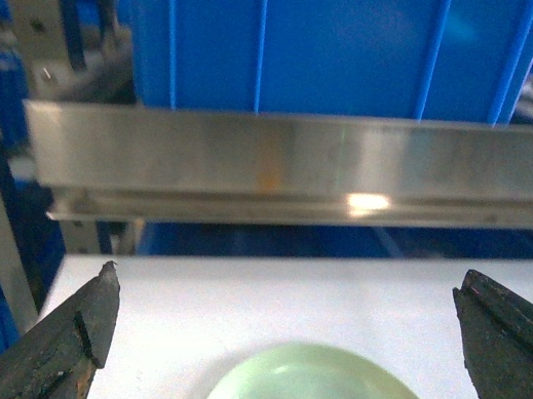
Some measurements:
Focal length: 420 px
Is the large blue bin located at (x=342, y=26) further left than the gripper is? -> No.
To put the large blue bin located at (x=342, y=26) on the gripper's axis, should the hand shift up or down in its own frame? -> Up.
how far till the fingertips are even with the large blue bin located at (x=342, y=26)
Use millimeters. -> 261 mm.
